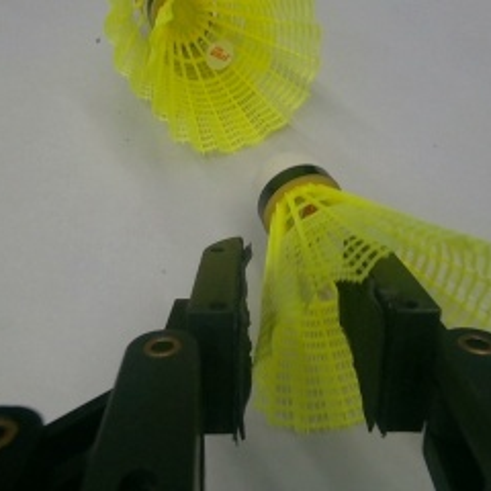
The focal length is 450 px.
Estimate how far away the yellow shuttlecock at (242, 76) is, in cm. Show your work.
Real size ≈ 7.1 cm
Endpoints: (125, 76), (314, 76)
Apparent size = 314 − 125 = 189 px
Depth = focal length × real size ÷ apparent size = 450 × 7.1 ÷ 189 = 16.9 cm
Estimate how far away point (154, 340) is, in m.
0.07
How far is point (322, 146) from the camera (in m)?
0.17
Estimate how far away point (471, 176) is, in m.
0.17
